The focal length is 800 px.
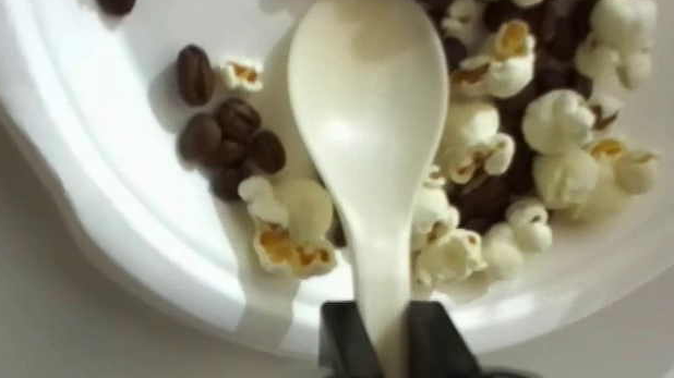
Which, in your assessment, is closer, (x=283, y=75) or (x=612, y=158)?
(x=283, y=75)

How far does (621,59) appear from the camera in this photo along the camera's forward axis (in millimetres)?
209

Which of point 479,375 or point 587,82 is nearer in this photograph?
point 479,375

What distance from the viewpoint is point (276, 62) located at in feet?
0.598

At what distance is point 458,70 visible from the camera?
0.195 m

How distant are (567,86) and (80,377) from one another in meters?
0.145

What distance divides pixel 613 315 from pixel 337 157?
130 millimetres

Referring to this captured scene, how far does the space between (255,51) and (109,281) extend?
0.068 m

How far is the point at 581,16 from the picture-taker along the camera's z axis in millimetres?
205

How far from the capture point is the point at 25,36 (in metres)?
0.141

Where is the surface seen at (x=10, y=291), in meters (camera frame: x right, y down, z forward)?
(-0.079, 0.025, 0.185)

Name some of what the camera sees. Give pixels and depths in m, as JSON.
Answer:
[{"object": "cream spoon", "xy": [370, 71], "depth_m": 0.183}, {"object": "white bowl", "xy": [151, 268], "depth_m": 0.170}]

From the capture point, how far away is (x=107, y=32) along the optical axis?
0.529 ft

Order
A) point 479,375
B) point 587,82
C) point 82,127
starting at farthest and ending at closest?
point 587,82 > point 82,127 > point 479,375

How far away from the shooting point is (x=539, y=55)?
0.203m

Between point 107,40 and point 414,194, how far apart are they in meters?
0.073

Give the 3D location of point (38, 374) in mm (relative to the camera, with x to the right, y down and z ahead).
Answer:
(-77, 48, 197)

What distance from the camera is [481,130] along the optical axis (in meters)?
0.197
